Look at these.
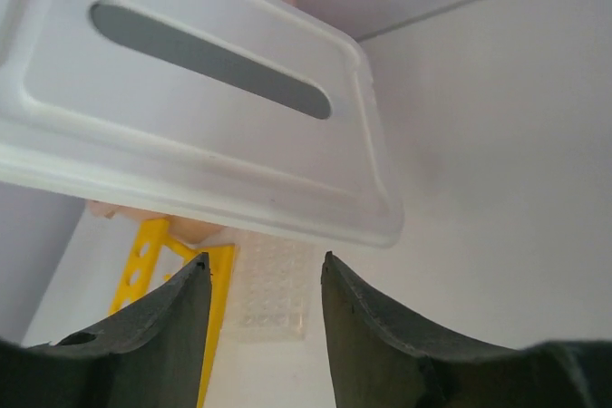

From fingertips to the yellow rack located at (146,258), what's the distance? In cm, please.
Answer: 29.4 cm
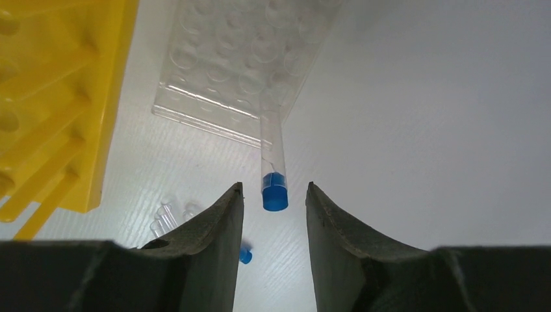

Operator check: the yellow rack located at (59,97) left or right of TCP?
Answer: left
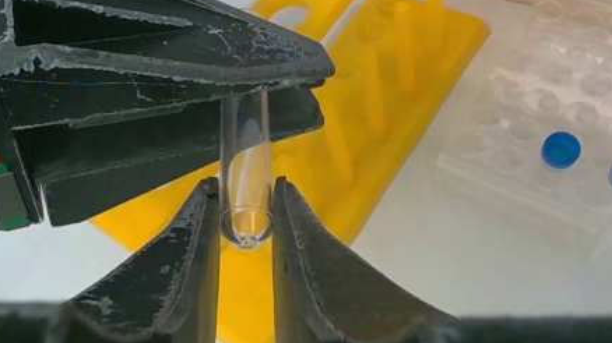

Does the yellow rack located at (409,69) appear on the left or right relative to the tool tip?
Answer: right
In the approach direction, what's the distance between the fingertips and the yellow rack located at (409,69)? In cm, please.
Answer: 14.2 cm
